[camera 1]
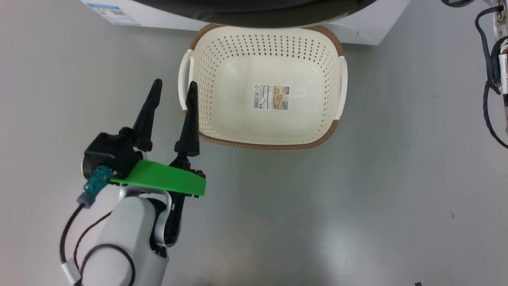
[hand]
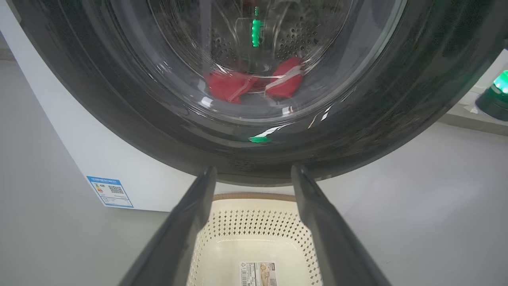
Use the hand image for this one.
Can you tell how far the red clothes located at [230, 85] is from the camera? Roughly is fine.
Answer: Around 312 mm.
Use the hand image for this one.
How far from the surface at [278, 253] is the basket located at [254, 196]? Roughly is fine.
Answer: That's roughly 166 mm.
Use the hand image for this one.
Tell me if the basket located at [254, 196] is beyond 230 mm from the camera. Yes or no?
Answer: yes
